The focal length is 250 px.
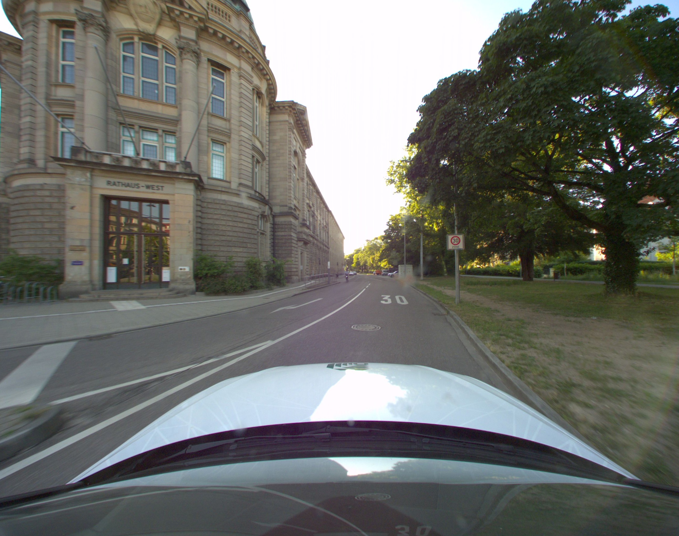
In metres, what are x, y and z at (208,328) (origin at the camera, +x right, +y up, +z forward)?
(-3.68, -1.66, 6.90)

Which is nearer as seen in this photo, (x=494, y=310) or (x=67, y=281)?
(x=494, y=310)

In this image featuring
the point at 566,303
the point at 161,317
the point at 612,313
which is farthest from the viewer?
the point at 566,303

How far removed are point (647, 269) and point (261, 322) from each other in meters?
38.1

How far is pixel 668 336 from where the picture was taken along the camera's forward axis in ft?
16.4

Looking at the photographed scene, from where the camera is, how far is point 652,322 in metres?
6.19

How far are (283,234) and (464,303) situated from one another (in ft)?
59.1

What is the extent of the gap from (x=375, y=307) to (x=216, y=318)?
5.88 metres

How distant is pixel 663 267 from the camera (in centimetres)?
2531

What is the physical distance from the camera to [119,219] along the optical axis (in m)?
14.1

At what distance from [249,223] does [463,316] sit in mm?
15643

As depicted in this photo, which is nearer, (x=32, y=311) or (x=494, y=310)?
(x=494, y=310)

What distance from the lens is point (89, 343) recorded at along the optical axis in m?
5.70

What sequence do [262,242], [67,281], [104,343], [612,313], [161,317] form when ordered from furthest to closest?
[262,242] > [67,281] > [161,317] > [612,313] > [104,343]

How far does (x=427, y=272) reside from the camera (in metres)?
47.7

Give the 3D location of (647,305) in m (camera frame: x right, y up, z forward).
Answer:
(9.79, -1.25, 8.20)

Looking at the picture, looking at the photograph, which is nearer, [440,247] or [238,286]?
[238,286]

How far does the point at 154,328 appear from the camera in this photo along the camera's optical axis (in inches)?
283

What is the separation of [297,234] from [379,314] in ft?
63.8

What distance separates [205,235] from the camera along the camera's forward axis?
16412 mm

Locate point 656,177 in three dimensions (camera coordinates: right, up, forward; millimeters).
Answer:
(7132, 2012, 5802)

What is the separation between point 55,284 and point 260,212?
11889mm

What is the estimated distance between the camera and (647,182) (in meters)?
5.97
